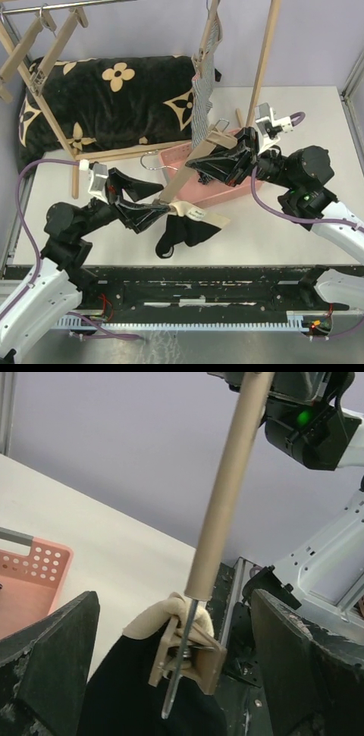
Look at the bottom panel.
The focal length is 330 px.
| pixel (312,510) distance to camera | 31.1 inches |
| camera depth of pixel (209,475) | 32.1 inches |
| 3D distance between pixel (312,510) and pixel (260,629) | 28.8 inches |
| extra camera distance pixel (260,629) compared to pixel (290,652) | 1.3 inches |
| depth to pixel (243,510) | 32.7 inches |
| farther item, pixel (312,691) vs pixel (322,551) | Pixel (322,551) |
